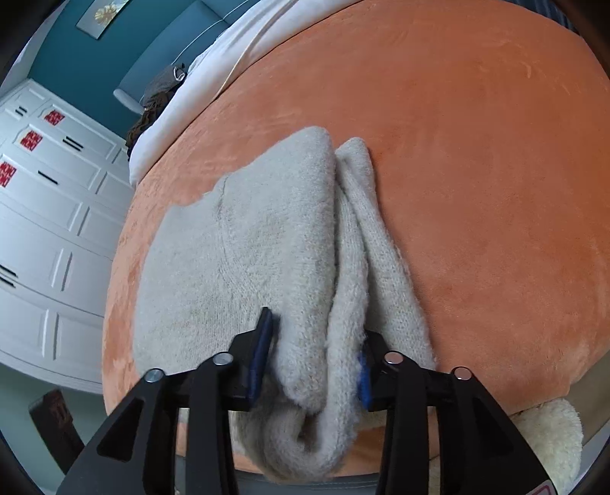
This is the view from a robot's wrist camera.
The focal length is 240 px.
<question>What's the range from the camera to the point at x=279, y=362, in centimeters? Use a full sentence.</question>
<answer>The point at x=279, y=362 sits 9.3 cm from the camera.</answer>
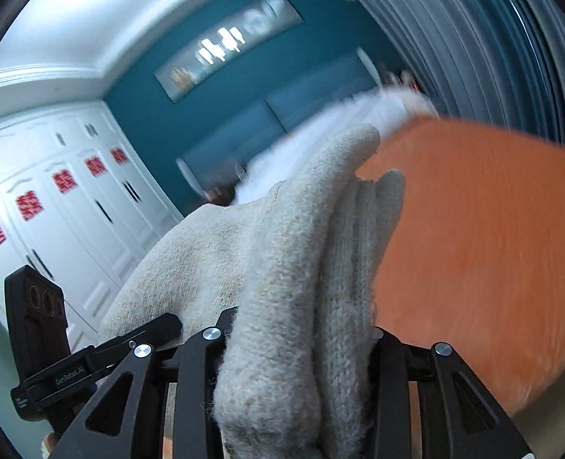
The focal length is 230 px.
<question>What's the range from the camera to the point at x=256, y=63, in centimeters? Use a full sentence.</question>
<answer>The point at x=256, y=63 sits 164.2 cm from the camera.</answer>
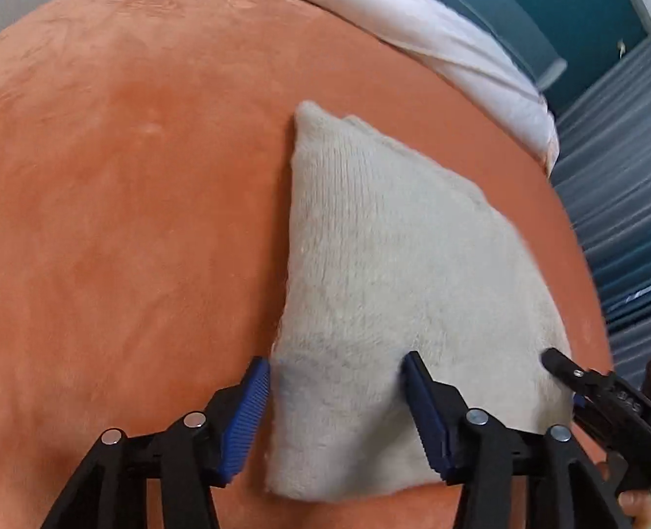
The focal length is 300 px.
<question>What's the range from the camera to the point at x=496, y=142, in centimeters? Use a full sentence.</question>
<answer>The point at x=496, y=142 sits 79.2 cm from the camera.</answer>
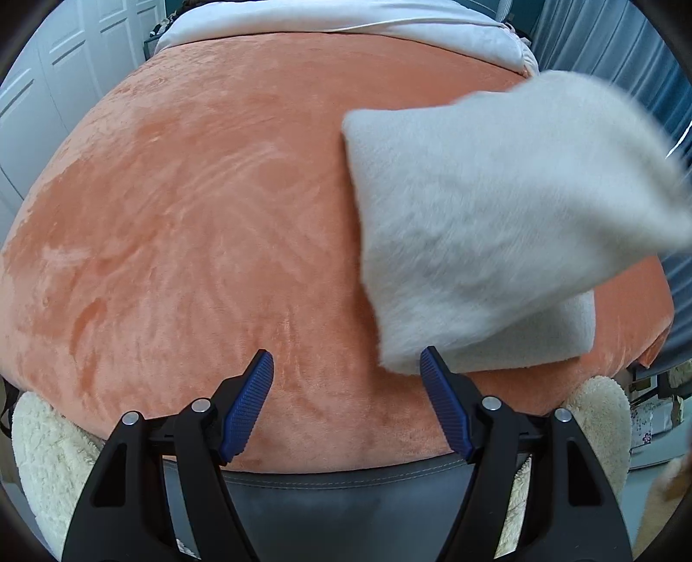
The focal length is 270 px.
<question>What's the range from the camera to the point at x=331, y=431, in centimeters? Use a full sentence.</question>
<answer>The point at x=331, y=431 sits 16.8 cm from the camera.</answer>
